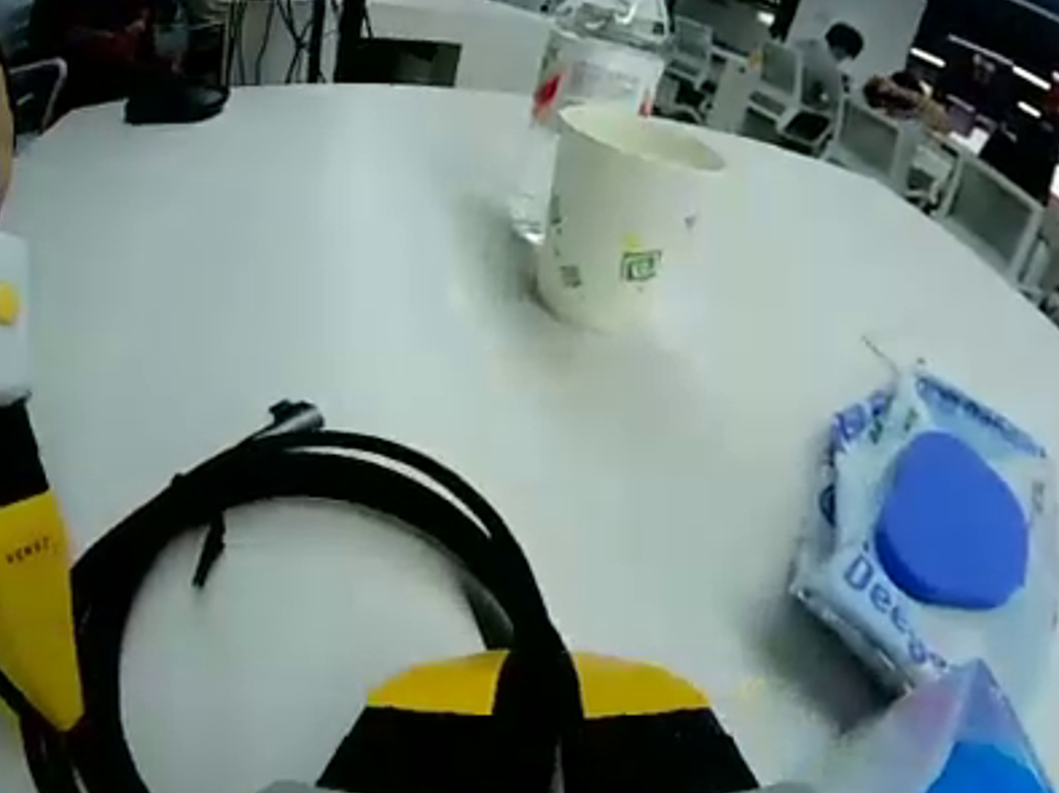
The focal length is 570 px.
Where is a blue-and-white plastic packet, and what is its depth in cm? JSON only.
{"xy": [909, 635], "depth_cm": 13.1}
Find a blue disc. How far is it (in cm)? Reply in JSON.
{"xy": [950, 528], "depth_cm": 18.0}
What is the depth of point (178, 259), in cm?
22.9
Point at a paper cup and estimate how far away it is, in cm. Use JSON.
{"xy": [632, 176], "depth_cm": 19.8}
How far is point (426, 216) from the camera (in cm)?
30.2
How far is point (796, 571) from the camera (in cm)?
16.8
